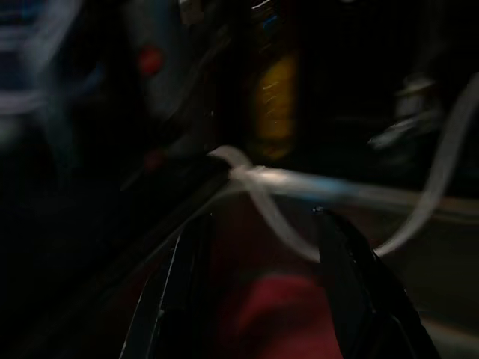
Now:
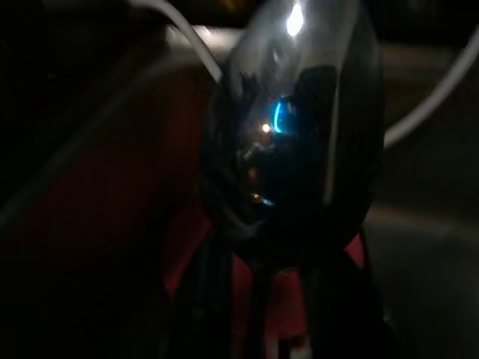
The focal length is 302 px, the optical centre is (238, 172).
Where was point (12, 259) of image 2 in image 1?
[132, 300]
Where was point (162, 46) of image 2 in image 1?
[228, 179]
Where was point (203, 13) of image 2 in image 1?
[255, 160]
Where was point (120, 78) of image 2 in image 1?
[201, 199]
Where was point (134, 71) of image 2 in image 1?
[209, 195]
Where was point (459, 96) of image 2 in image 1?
[432, 225]
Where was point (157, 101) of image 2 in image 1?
[220, 214]
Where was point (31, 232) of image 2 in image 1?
[143, 286]
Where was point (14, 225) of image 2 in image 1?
[137, 280]
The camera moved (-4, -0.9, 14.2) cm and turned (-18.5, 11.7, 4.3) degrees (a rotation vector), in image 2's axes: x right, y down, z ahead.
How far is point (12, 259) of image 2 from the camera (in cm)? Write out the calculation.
Same point in image 1: (132, 300)
Lens distortion: small
With the camera's turn undone = (132, 300) rotated by (18.5, -11.7, -4.3) degrees = (76, 212)
Shift in x = 76 - 12 = 64 px
Pixels from centre = 76 - 238 = -162 px
Depth = (focal length · move right - pixels from centre · move ahead) / shift = (302 · (-4) - (-162) · 14.2) / 64 = (-1208 - (-2300.4)) / 64 = 1092.4 / 64 = 17.1 cm
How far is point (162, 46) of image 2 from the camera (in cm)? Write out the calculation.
Same point in image 1: (228, 179)
Lens distortion: small
With the camera's turn undone = (228, 179) rotated by (18.5, -11.7, -4.3) degrees = (159, 80)
Shift in y = 80 - 46 = 34 px
Pixels from centre = 80 - 172 = -92 px
Depth = (focal length · move down - pixels from centre · move ahead) / shift = (302 · (-0.9) - (-92) · 14.2) / 34 = (-271.8 - (-1306.4)) / 34 = 1034.6 / 34 = 30.4 cm
